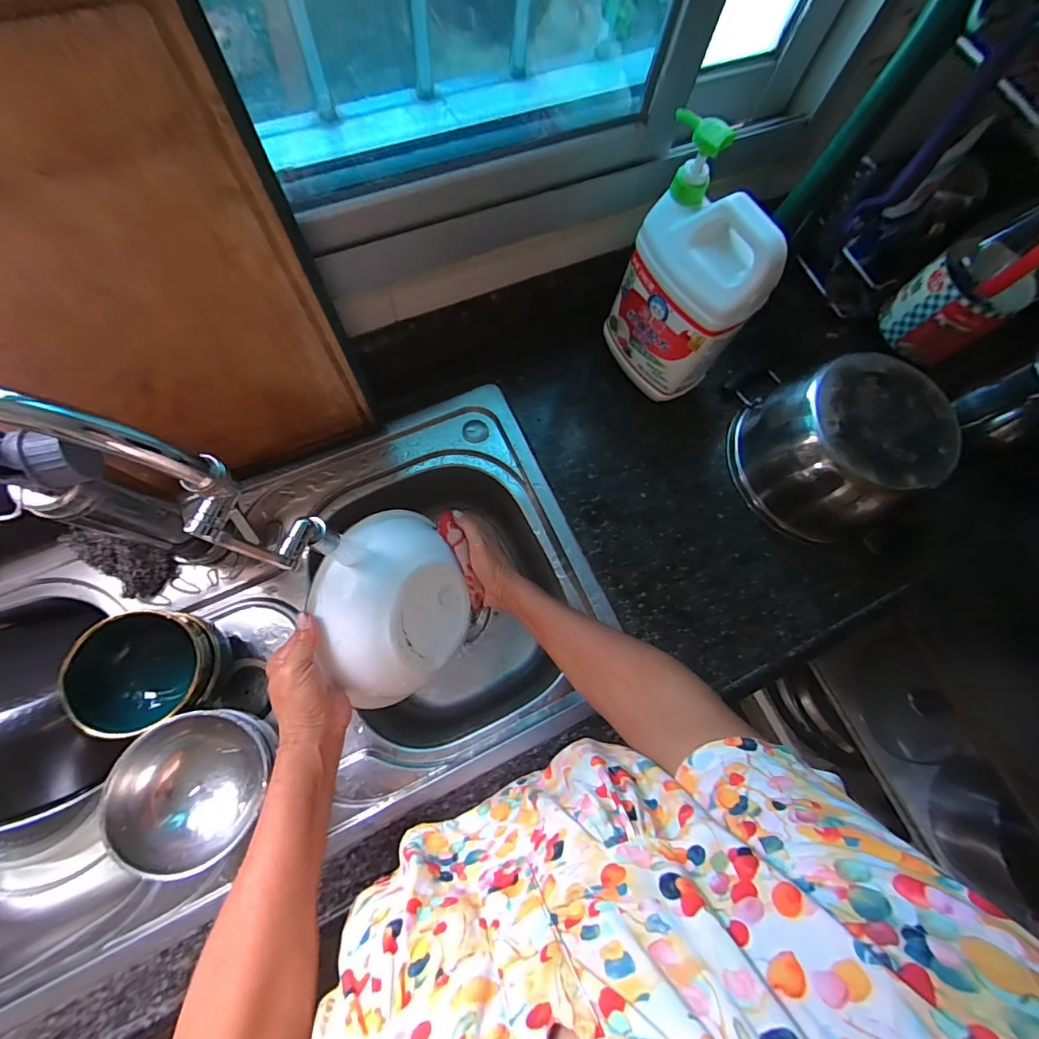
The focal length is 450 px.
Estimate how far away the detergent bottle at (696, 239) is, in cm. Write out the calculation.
Endpoints: (731, 126), (640, 391)
Physical size ≈ 31.6 cm
Size in the image = √((731 - 640)² + (391 - 126)²) = 280 px
Depth = focal length × physical size / size in the image = 450 × 31.6 / 280 = 50.8 cm
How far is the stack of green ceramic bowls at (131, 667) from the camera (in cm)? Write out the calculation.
Endpoints: (59, 673), (221, 673)
Physical size ≈ 15.9 cm
Size in the image = 221 - 59 = 162 px
Depth = focal length × physical size / size in the image = 450 × 15.9 / 162 = 44.2 cm
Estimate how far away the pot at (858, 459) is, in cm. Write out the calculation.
Endpoints: (746, 503), (942, 390)
Physical size ≈ 27.3 cm
Size in the image = √((942 - 746)² + (503 - 390)²) = 226 px
Depth = focal length × physical size / size in the image = 450 × 27.3 / 226 = 54.4 cm
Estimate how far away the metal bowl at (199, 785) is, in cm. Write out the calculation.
Endpoints: (101, 796), (264, 796)
Physical size ≈ 14.7 cm
Size in the image = 264 - 101 = 163 px
Depth = focal length × physical size / size in the image = 450 × 14.7 / 163 = 40.6 cm
